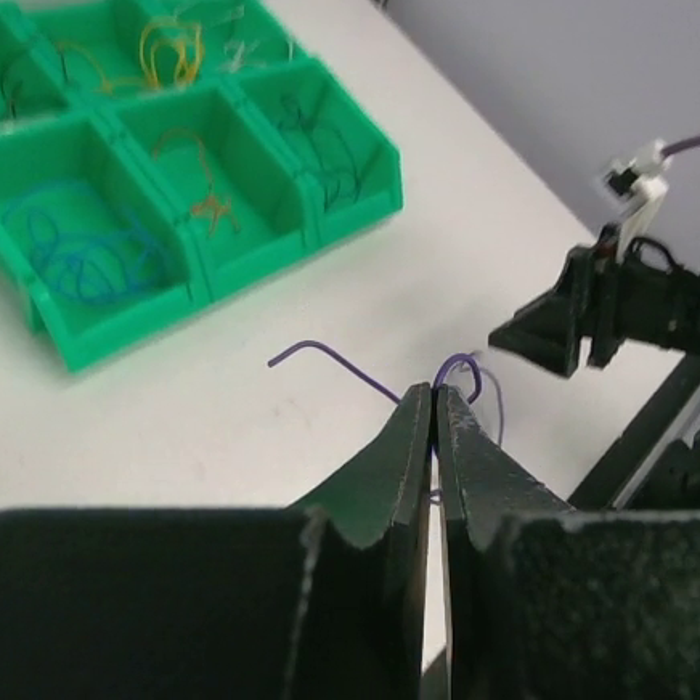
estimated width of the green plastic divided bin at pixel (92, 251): 122 mm
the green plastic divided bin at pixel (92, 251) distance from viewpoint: 529 mm
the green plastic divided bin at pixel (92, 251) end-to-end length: 179 mm
